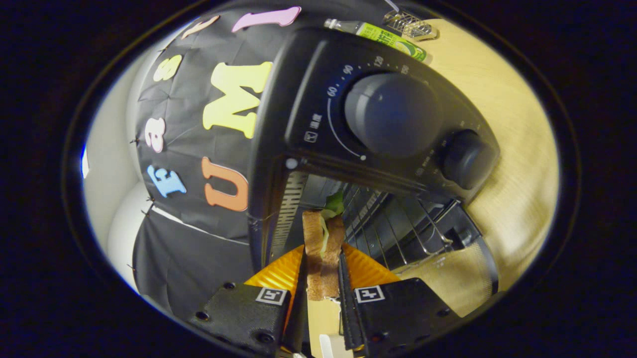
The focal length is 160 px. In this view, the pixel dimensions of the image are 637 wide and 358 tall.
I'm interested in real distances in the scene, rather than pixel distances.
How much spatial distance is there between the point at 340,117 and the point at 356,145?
1.9 centimetres

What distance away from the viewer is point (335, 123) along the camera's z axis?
0.224 feet

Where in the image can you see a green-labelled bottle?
[387,37]

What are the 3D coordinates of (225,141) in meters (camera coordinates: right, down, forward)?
(-0.417, -0.199, 0.573)

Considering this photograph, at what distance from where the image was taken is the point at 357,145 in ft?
0.251

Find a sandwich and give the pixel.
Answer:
[323,243]

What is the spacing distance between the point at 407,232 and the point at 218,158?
753mm

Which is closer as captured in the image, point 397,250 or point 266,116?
point 266,116

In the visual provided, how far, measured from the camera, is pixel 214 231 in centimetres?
78.9

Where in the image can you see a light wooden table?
(517,149)

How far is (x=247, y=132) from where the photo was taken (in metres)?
0.556

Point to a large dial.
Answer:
(393, 114)

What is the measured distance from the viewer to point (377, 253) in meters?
0.231

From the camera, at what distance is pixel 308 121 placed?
0.220 feet

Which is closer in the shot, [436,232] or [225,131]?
[436,232]

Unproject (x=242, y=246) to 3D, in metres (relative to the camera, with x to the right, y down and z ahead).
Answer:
(-0.501, 0.466, 0.828)

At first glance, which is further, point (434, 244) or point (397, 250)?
point (397, 250)

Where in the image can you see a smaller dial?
(465, 158)

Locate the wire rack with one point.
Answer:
[393,224]

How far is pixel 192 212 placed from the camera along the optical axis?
72.9cm

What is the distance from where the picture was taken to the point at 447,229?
12.6 cm

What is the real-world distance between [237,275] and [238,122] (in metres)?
0.962

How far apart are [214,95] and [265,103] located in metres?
0.714
